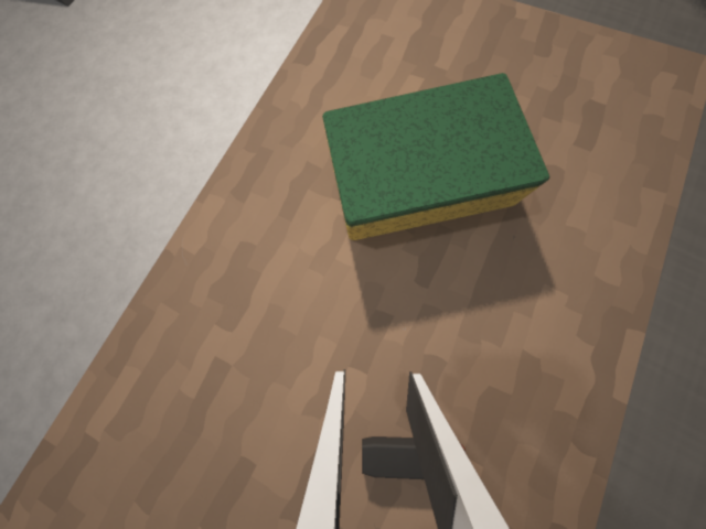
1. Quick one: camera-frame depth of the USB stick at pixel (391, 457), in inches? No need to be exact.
5 inches or so.
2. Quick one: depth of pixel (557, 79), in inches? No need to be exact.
7 inches or so.
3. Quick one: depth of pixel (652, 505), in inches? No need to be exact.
5 inches or so.
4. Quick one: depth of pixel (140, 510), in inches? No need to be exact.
5 inches or so.
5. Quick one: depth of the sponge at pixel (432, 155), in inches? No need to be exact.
5 inches or so.
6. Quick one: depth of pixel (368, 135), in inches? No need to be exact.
5 inches or so.
